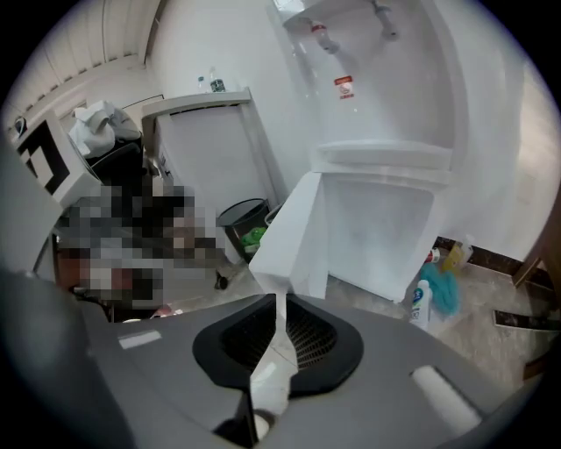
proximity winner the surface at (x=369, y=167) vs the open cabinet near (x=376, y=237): the surface at (x=369, y=167)
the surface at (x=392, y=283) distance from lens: 0.312 m
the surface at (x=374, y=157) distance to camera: 0.170 m
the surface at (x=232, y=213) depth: 0.656 m
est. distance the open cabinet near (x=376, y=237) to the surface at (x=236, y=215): 0.618 m
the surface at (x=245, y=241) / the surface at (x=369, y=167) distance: 0.558 m
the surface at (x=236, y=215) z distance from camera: 0.676 m
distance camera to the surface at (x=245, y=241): 0.613 m
